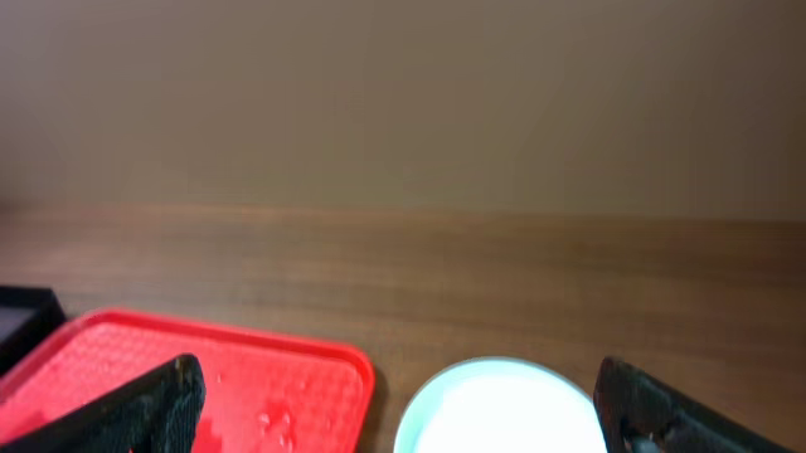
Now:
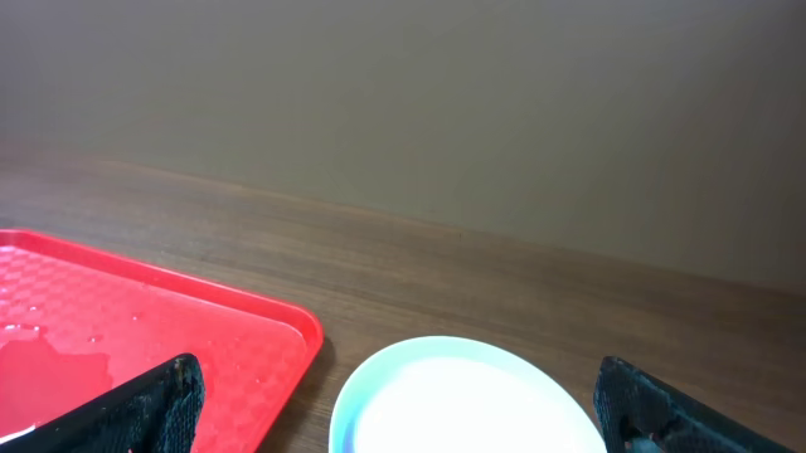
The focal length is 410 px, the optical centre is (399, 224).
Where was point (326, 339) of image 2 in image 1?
[378, 372]
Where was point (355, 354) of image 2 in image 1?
[405, 382]
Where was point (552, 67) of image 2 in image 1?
[551, 47]
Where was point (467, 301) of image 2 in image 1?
[498, 303]
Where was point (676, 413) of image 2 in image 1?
on the gripper
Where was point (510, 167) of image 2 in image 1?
[524, 151]
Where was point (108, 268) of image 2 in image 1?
[185, 333]
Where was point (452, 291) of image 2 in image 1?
[483, 294]
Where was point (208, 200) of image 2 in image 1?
[248, 233]
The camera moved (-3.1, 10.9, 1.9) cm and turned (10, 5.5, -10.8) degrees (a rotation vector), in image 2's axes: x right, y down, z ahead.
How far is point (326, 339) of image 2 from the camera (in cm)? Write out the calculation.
Match in image 1: (378, 372)
Lens distortion: small
With the camera's turn undone = (378, 372) rotated by (-10, -5.5, 10.8) degrees = (298, 450)
Shift in y = 450 - 339 = 111 px
Pixels from centre = 450 - 224 = 226 px
Depth = (focal length * move down - pixels from centre * move ahead) / shift = (410 * 10.9 - 226 * 1.9) / 111 = (4469 - 429.4) / 111 = 4039.6 / 111 = 36.4 cm
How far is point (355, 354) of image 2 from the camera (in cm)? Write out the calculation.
Match in image 1: (405, 382)
Lens distortion: small
With the camera's turn undone = (405, 382) rotated by (-10, -5.5, 10.8) degrees = (325, 466)
Shift in y = 466 - 354 = 112 px
Pixels from centre = 466 - 224 = 242 px
Depth = (focal length * move down - pixels from centre * move ahead) / shift = (410 * 10.9 - 242 * 1.9) / 112 = (4469 - 459.8) / 112 = 4009.2 / 112 = 35.8 cm
